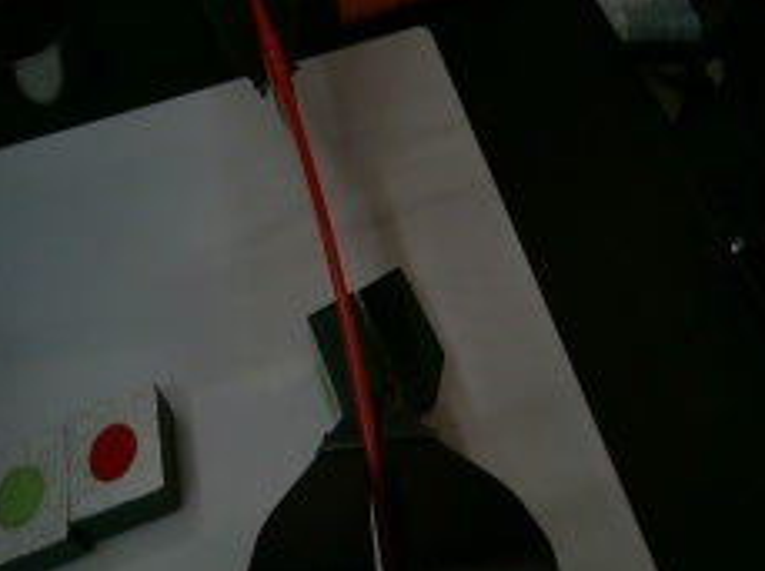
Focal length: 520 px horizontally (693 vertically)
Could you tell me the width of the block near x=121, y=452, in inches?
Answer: 1.5 inches wide.
